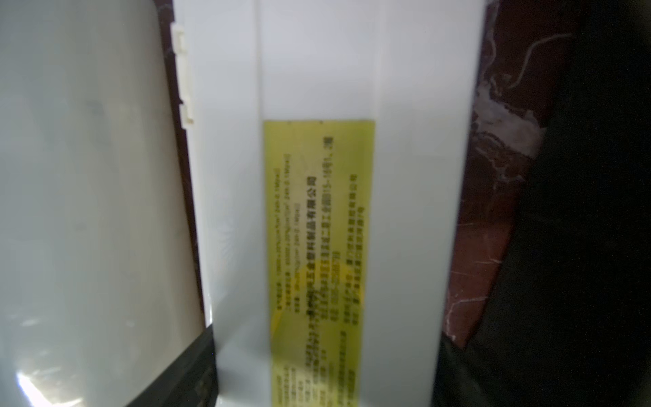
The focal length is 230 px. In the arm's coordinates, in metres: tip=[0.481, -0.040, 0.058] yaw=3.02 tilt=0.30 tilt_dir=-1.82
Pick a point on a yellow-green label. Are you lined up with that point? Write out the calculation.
Yellow-green label: pixel (317, 154)
Where the gripper would land: (321, 331)
Gap right in the image ≈ -0.002 m
Gap up in the image ≈ 0.066 m
Image right, in the arm's axes = (cos(yaw), sin(yaw)) = (cos(3.02), sin(3.02)) = (-0.993, 0.121)
Image up, in the arm's axes = (-sin(yaw), cos(yaw)) = (-0.121, -0.993)
Move = gap right × image right + gap up × image up = -0.002 × (-0.993, 0.121) + 0.066 × (-0.121, -0.993) = (-0.006, -0.066) m
Goal = tip + move = (0.481, -0.040) + (-0.006, -0.066) = (0.475, -0.106) m
Length of the move = √((-0.006)² + (-0.066)²) = 0.066 m
Lined up (within 0.02 m)? 0.066 ≥ 0.02, so no
